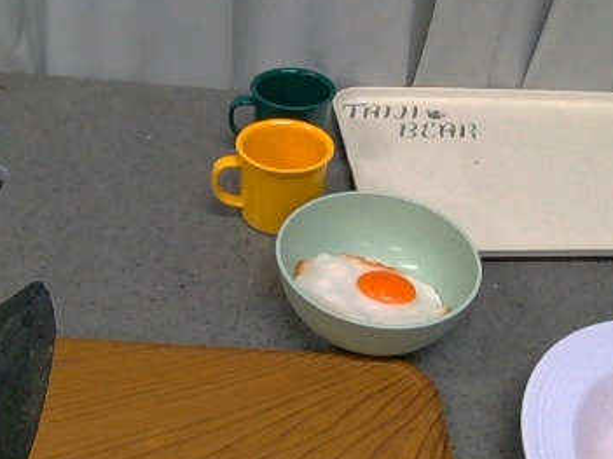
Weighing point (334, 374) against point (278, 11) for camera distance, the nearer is point (334, 374).
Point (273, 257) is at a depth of 540 millimeters.
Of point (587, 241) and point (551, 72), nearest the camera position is point (587, 241).
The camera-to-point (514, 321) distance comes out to 508 millimeters.
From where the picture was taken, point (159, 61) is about 743 millimeters away.
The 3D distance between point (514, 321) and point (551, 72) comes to 358 millimeters.
